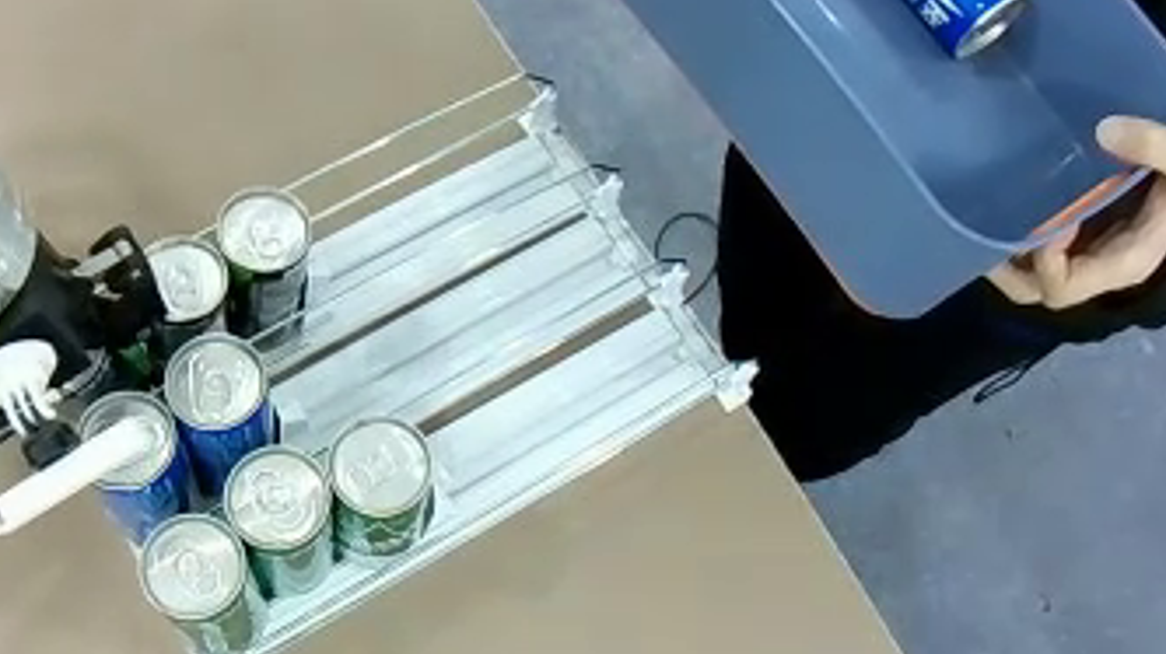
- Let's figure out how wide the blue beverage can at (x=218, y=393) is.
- 47 millimeters
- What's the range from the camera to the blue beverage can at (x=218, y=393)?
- 616 millimeters
